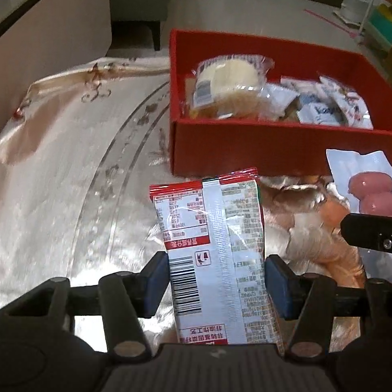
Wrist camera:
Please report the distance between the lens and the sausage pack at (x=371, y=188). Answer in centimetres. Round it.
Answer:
16 centimetres.
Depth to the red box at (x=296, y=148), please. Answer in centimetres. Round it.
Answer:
26 centimetres.
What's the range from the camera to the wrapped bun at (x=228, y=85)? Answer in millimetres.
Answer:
241 millimetres.
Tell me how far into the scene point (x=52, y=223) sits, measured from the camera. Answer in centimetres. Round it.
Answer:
25 centimetres.
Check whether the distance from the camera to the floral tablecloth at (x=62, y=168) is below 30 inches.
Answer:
Yes.
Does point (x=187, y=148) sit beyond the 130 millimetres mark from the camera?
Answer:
Yes.
